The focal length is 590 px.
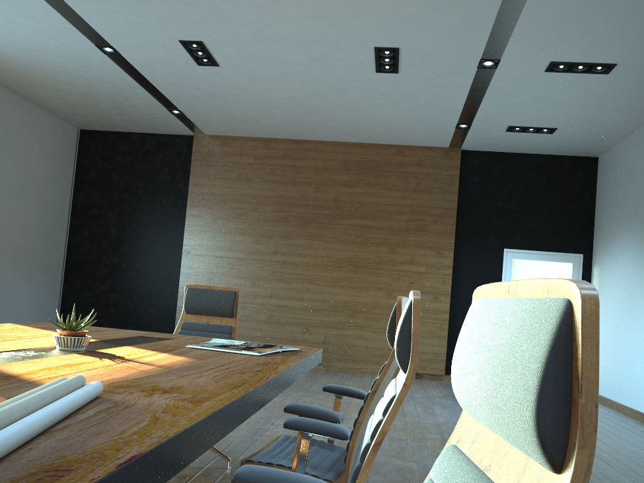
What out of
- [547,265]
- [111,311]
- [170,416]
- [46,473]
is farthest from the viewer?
[111,311]

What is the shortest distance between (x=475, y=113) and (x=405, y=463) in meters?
5.16

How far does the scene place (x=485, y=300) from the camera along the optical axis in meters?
0.90

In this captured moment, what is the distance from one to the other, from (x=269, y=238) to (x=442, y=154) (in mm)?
3096

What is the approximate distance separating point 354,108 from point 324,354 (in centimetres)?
384

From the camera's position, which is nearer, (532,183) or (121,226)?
(532,183)

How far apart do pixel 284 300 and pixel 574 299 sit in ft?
29.4

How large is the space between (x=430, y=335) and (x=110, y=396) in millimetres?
8103

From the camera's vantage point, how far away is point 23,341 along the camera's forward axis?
249cm

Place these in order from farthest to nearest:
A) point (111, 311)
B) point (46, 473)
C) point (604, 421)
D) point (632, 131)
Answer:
1. point (111, 311)
2. point (632, 131)
3. point (604, 421)
4. point (46, 473)

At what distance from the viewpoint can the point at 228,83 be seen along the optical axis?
7481 millimetres

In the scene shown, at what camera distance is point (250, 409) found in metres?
1.69

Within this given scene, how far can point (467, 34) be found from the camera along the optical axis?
563 cm

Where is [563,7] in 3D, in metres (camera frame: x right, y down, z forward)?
(2.03, -1.97, 5.02)

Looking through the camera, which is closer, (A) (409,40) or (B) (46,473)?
(B) (46,473)

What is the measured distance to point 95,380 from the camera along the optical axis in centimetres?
164

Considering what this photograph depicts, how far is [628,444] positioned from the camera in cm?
535

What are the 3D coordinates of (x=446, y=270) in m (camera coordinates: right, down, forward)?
(1.96, 0.46, 9.23)

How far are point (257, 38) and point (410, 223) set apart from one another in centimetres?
425

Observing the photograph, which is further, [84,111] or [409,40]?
[84,111]

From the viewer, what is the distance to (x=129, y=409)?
1.29 metres

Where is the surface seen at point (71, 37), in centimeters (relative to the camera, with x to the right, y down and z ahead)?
(-273, -222, 651)

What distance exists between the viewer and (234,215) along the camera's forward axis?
9.72 metres
